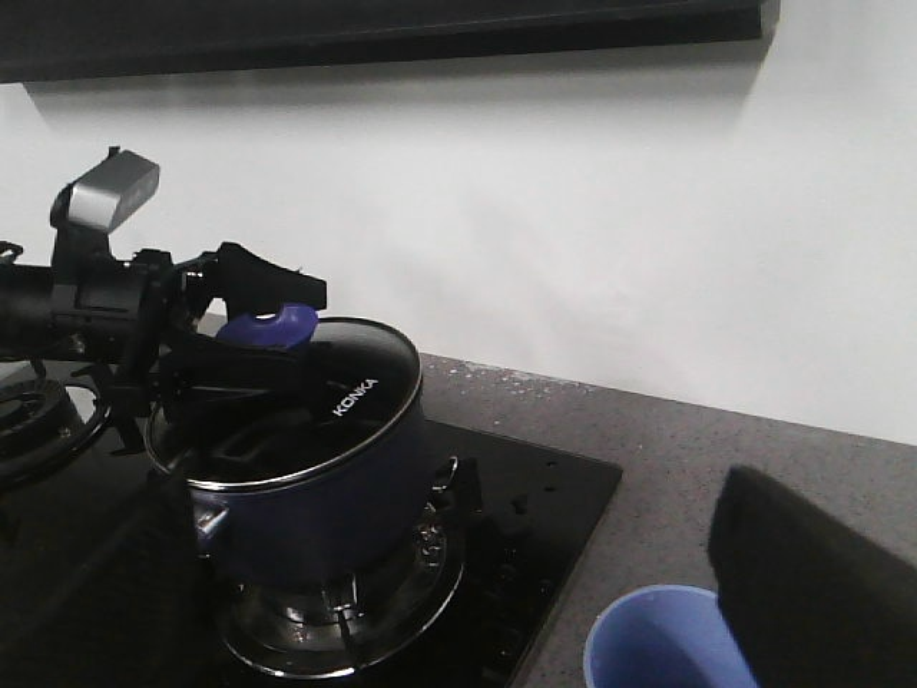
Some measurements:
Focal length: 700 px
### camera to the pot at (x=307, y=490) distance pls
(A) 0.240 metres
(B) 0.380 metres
B

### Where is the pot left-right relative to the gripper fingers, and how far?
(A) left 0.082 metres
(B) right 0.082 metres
A

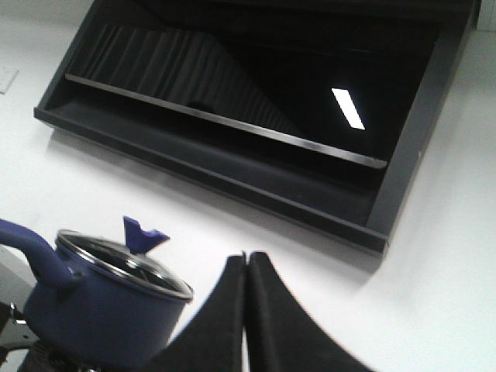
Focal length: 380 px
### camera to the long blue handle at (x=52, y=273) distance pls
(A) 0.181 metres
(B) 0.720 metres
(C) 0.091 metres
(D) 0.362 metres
D

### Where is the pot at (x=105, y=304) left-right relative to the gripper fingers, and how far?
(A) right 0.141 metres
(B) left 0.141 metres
B

